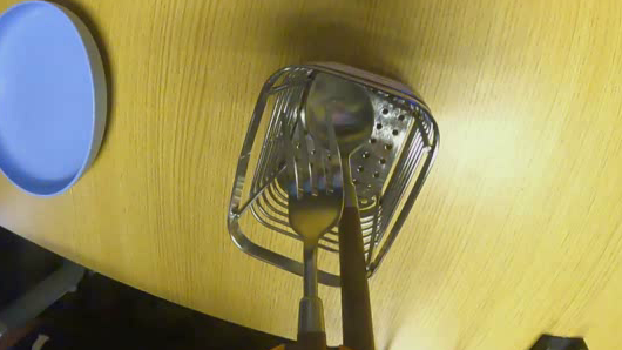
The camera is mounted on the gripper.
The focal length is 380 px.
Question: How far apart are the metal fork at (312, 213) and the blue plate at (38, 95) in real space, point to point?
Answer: It's about 32.1 centimeters.

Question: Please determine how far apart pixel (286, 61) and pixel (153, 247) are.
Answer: Best guess: 23.4 centimeters.

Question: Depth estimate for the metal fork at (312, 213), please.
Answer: It's about 17.8 centimeters away.

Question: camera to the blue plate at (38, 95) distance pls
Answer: The camera is 30.6 centimeters from the blue plate at (38, 95).

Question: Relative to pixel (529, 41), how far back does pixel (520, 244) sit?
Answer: Approximately 4.7 centimeters.

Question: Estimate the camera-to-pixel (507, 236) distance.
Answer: It's 25.3 centimeters away.

